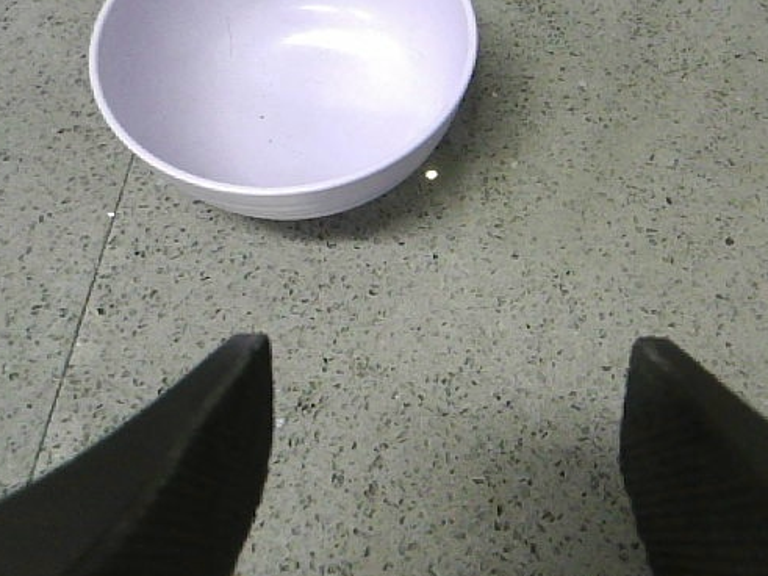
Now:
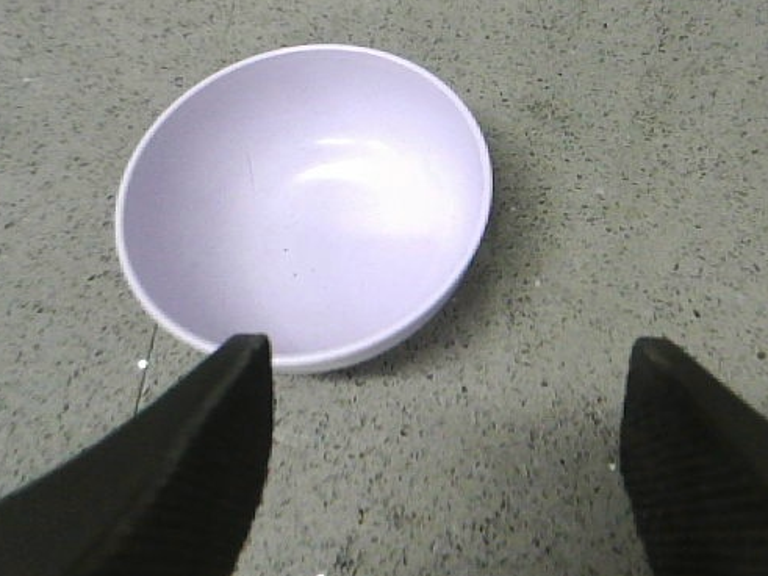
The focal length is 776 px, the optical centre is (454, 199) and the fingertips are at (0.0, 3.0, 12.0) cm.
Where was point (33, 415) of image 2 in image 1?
out of view
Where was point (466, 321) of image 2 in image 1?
[441, 195]
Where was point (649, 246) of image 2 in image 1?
[628, 137]
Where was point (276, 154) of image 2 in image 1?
[259, 17]
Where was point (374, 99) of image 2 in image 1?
out of view
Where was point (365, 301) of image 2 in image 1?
[339, 168]
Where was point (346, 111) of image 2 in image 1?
out of view
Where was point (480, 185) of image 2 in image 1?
[465, 63]
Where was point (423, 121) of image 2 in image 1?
out of view
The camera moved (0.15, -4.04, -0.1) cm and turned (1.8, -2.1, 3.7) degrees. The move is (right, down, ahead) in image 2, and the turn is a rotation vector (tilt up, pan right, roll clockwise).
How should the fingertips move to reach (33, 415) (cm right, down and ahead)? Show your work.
In image 1: out of view, so can't triangulate
Depth ~ 29.6 cm
Right of the camera ~ -15.9 cm
Down from the camera ~ 8.2 cm
From the fingertips = (right, down, depth) - fingertips = (-15.9, 8.2, 29.6) - (0.0, 3.0, 12.0) = (-15.9, 5.2, 17.6) cm
Between the fingers? no
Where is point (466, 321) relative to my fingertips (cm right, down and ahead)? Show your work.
In image 1: (441, 195)
Lens distortion: small
Without the rotation = (441, 195) rotated by (-1.8, 2.1, -3.7) degrees = (470, 219)
Shift in y = 219 - 321 = -102 px
Pixels from centre = 219 - 199 = 20 px
Depth = (focal length * move down - pixels from centre * move ahead) / shift = (776 * (-4.04) - 20 * (-0.1)) / (-102) = (-3135.04 - (-2)) / (-102) = -3133.04 / (-102) = 30.7 cm
Right of the camera = (x - centre x) * depth / focal length = (466 - 454) * 30.7 / 776 = 0.5 cm
Down from the camera = (y - centre y) * depth / focal length = (321 - 199) * 30.7 / 776 = 4.8 cm
From the fingertips = (right, down, depth) - fingertips = (0.5, 4.8, 30.7) - (0.0, 3.0, 12.0) = (0.5, 1.8, 18.7) cm
Between the fingers? no
